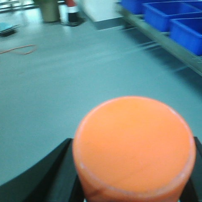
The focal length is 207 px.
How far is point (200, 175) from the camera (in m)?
0.095
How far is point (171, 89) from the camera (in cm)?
177.6
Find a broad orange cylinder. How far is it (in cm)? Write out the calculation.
Pixel: (134, 143)
Edges: (72, 149), (195, 149)
Size in pixels = 195 - 72 = 123 px
Physical size ≈ 5.5 cm
Distance = focal length × physical size / size in pixels = 207 × 5.5 / 123 = 9.3 cm
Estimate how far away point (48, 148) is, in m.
1.342
